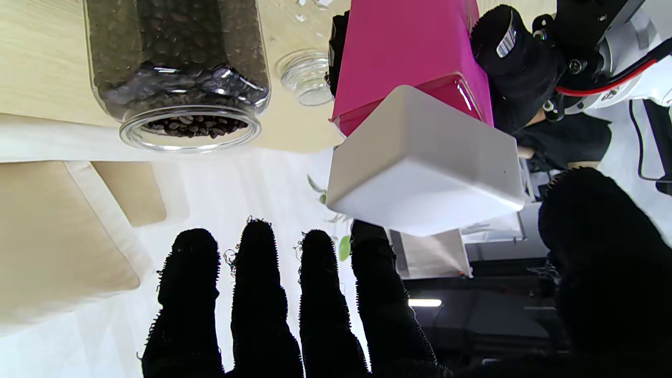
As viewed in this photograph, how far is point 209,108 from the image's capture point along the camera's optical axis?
0.602ft

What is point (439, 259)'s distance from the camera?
3.046m

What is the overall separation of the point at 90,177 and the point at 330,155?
816 mm

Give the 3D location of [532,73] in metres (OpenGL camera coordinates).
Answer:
(0.108, 0.062, -0.153)

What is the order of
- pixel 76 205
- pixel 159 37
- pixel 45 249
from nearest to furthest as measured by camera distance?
pixel 159 37
pixel 45 249
pixel 76 205

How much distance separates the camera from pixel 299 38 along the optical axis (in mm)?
349

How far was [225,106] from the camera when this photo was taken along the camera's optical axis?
0.622 feet

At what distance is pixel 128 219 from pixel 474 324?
4.181 meters

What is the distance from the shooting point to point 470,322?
3.663m

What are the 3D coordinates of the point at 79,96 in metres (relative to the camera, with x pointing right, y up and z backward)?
(-0.336, 0.123, -0.378)

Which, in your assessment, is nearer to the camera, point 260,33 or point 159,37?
point 159,37

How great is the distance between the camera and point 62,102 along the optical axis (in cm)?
38.4

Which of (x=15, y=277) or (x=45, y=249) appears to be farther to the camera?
(x=45, y=249)

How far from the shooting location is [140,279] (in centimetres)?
45.2

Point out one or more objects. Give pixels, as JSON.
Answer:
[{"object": "bean-filled clear glass jar", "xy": [176, 68]}]

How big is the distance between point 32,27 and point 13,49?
0.046 metres

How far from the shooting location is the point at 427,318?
12.772 feet

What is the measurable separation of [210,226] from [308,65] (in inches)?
15.37
